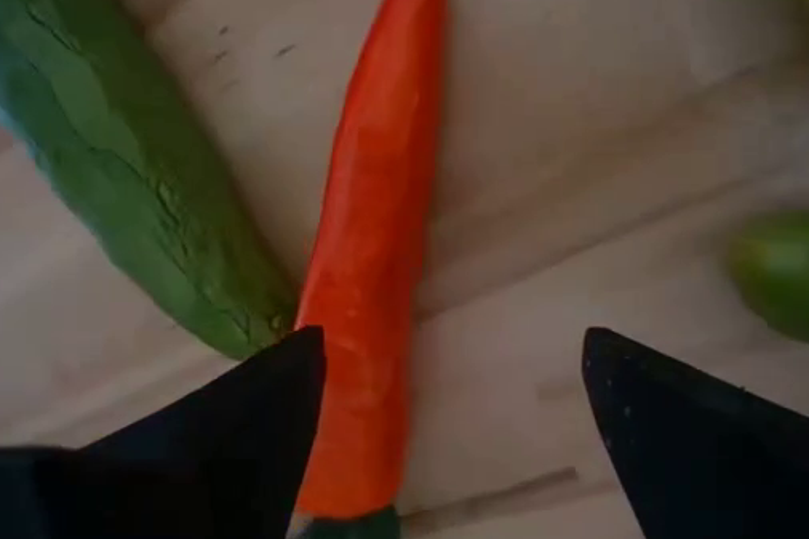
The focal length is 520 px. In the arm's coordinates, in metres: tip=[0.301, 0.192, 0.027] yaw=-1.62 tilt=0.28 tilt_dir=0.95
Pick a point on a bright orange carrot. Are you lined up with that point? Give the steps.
Bright orange carrot: pixel (370, 235)
Going straight down, the gripper lands at: (480, 307)
Offset right in the picture: about -0.025 m
Offset up in the picture: about 0.023 m
Picture right, in the arm's axes = (cos(yaw), sin(yaw)) = (cos(-1.62), sin(-1.62)) = (-0.049, -0.999)
Picture up, in the arm's axes = (-sin(yaw), cos(yaw)) = (0.999, -0.049)
Move = offset right * picture right + offset up * picture up = -0.025 * (-0.049, -0.999) + 0.023 * (0.999, -0.049) = (0.024, 0.024) m
Goal = tip + move = (0.301, 0.192) + (0.024, 0.024) = (0.325, 0.216) m
Length of the move = sqrt(0.024^2 + 0.024^2) = 0.034 m
Lined up (within 0.02 m)? 0.034 >= 0.02, so no
